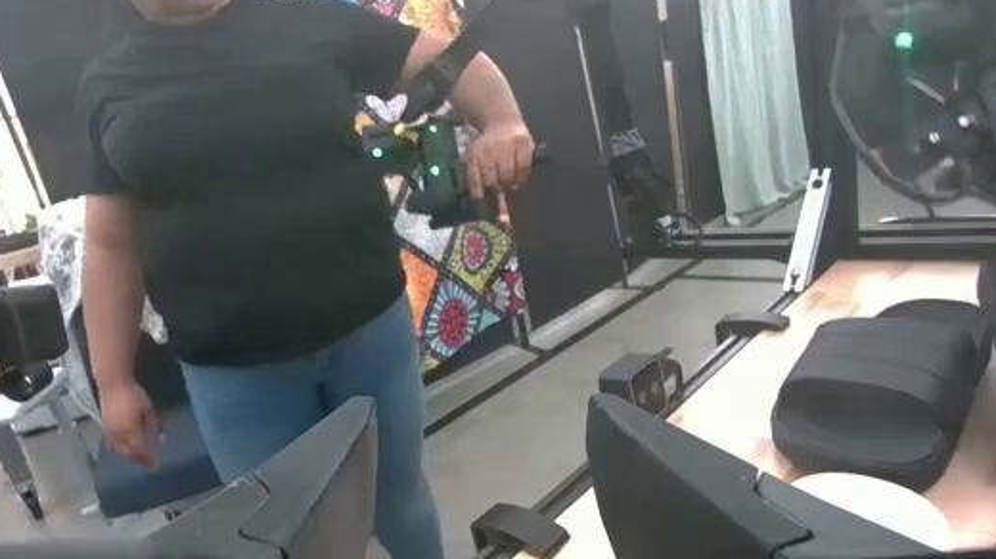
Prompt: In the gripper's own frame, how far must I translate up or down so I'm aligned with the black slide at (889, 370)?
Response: 11.1 cm down

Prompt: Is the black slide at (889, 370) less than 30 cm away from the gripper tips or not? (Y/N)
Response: N

